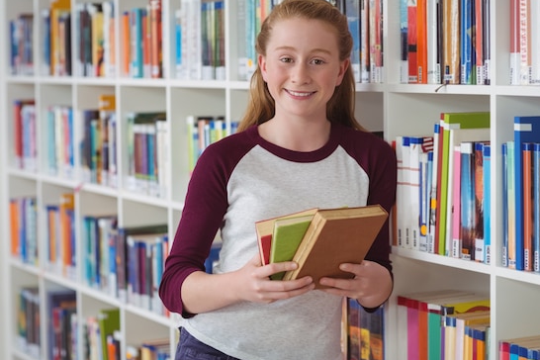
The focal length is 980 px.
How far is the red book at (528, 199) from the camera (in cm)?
203.3
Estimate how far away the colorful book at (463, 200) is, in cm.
219.9
